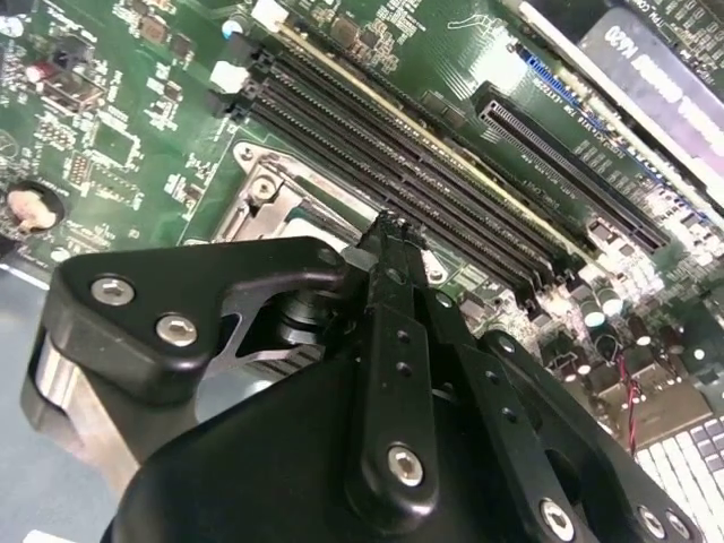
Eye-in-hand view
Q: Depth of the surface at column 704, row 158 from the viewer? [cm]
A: ~8.6cm
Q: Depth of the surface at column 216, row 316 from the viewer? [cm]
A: ~7.8cm
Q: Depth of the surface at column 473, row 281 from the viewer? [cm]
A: ~19.7cm
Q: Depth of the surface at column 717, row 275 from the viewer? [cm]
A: ~18.3cm
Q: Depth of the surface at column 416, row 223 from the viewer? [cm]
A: ~18.0cm
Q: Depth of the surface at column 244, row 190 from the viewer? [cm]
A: ~17.5cm
